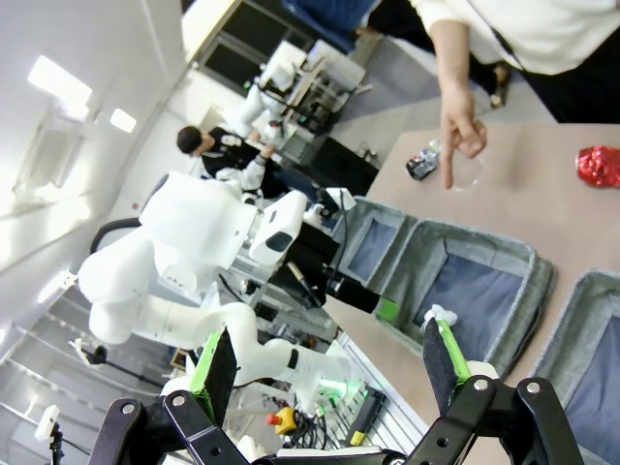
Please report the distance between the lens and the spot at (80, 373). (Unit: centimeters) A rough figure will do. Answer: roughly 327 centimeters
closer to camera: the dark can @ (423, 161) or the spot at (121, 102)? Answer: the dark can @ (423, 161)
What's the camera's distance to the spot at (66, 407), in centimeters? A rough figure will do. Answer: roughly 281 centimeters
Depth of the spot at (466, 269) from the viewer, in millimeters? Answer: roughly 609 millimeters
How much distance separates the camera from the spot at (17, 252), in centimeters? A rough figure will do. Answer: roughly 250 centimeters
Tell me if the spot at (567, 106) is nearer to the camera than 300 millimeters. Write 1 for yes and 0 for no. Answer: 0
